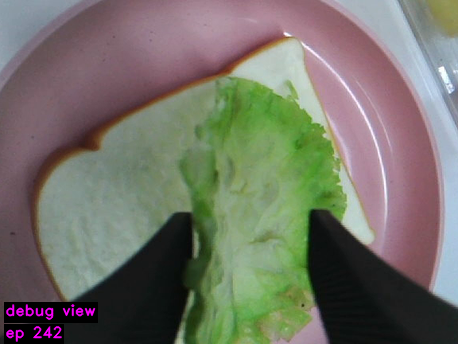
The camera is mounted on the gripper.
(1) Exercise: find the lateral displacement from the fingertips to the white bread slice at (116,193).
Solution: The lateral offset of the white bread slice at (116,193) from the gripper fingertips is 5 centimetres to the left.
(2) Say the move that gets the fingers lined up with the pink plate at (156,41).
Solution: Aiming the tool tip at the pink plate at (156,41) without moving forward requires 4 centimetres to the left and 5 centimetres up.
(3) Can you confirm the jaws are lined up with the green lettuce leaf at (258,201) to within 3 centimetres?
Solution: Yep.
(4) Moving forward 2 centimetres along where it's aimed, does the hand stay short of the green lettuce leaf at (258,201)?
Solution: Yep.
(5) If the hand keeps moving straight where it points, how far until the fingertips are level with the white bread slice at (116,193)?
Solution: Depth-wise, along the approach, the white bread slice at (116,193) lies in front of the fingers by 3 centimetres.
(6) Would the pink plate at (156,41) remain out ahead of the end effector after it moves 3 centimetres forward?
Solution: Yep.
